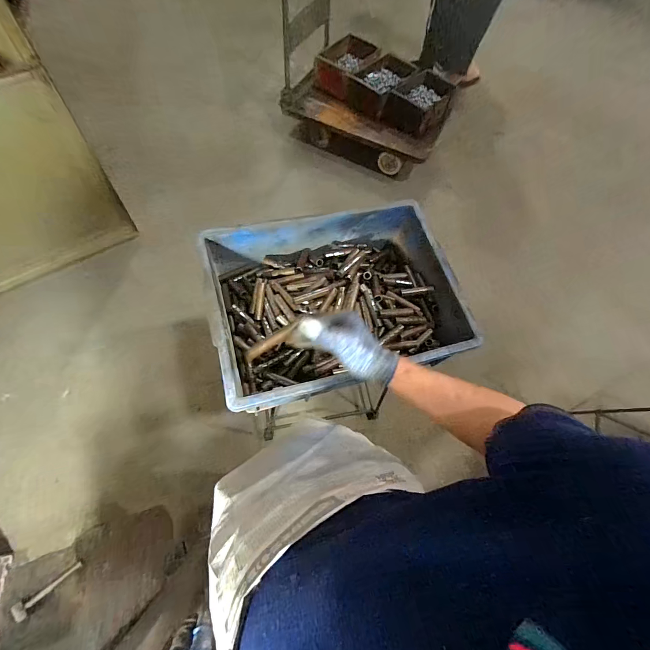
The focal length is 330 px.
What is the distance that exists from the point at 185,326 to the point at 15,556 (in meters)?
0.922

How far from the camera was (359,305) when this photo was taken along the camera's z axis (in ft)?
2.212

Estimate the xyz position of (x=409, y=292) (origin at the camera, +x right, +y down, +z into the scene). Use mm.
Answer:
(182, -70, 722)

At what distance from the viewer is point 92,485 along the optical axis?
1216 millimetres

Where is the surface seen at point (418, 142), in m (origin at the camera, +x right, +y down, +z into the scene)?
(0.527, -1.027, 1.882)

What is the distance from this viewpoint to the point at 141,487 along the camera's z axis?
1.222 m

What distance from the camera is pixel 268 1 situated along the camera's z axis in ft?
6.460

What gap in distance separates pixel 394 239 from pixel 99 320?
1.498 meters

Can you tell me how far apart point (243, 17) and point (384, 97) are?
104.5 centimetres

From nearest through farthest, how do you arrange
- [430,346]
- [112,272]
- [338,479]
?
1. [338,479]
2. [430,346]
3. [112,272]

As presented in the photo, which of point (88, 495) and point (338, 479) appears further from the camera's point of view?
point (88, 495)

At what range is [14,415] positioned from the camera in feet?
4.376

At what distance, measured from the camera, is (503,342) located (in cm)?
221.3

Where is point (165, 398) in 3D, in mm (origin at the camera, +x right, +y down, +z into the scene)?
(-651, 298, 1366)

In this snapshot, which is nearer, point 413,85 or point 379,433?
point 379,433

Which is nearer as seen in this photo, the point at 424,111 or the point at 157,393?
the point at 157,393

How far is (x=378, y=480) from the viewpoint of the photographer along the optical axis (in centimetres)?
39.4

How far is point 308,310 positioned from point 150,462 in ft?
3.373

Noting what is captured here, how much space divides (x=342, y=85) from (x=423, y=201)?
81.5cm

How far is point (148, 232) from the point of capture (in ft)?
5.957

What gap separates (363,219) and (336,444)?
49.9cm

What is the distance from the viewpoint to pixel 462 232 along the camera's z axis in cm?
230.8

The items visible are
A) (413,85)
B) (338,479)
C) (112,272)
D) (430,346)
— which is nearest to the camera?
(338,479)
